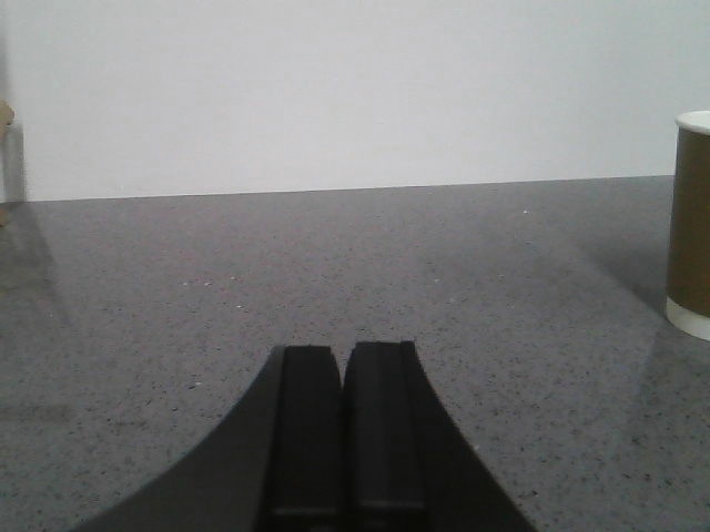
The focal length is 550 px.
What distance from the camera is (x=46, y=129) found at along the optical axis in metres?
0.666

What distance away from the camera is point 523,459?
0.856ft

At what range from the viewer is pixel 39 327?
1.292 ft

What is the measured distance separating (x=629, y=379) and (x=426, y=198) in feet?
1.209

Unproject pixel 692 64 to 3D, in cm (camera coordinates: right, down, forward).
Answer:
(42.1, -21.6, 66.5)

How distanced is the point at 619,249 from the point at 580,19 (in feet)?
1.009

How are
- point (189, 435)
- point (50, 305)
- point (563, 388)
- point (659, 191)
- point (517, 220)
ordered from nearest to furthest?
point (189, 435), point (563, 388), point (50, 305), point (517, 220), point (659, 191)

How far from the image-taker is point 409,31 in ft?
2.104

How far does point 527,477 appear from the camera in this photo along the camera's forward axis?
0.251 meters

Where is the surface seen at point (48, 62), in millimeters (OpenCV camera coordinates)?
(-341, -210, 640)

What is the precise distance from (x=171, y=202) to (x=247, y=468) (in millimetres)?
635

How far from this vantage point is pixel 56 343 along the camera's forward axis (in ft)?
1.224

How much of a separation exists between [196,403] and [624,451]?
219 millimetres

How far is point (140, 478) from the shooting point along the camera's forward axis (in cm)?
25.8

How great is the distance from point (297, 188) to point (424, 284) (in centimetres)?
31.1

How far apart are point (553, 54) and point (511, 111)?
0.077 meters

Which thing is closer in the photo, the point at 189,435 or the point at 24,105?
the point at 189,435

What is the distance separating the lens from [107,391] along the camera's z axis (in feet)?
1.049

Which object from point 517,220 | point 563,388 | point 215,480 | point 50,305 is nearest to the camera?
point 215,480

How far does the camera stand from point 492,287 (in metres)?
0.429

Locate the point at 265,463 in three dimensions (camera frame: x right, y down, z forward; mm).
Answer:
(-10, 29, 73)

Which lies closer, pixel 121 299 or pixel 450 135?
pixel 121 299

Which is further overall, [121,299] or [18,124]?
[18,124]
